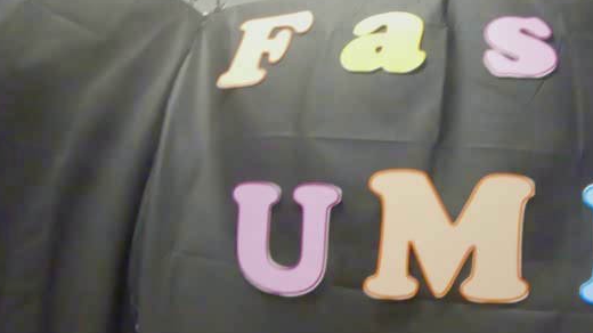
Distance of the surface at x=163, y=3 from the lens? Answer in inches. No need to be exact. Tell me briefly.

Close to 48 inches.

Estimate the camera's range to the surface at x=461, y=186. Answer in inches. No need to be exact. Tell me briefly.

27 inches or so.

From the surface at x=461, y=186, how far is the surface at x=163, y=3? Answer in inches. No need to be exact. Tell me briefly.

Just about 49 inches.

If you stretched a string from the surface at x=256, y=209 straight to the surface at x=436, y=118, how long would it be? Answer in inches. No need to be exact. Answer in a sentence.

I get 19 inches.

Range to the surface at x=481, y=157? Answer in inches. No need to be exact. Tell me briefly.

Roughly 27 inches.

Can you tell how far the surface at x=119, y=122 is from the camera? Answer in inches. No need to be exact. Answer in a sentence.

I'd say 41 inches.

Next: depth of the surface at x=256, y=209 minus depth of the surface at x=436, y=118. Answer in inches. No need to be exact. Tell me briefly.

About 5 inches.

